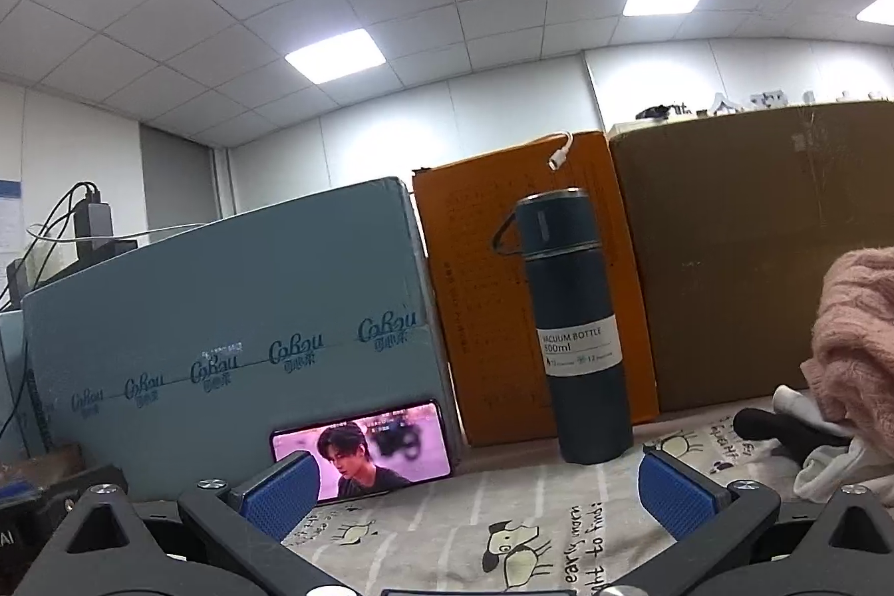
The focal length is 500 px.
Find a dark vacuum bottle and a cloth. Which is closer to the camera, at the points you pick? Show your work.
Dark vacuum bottle: at (577, 333), depth ≈ 38.2 cm
Cloth: at (493, 533), depth ≈ 27.4 cm
Comparison: 27.4 < 38.2
Answer: cloth
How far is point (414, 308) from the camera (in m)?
0.438
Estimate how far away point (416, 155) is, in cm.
386.7
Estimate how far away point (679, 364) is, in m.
0.451
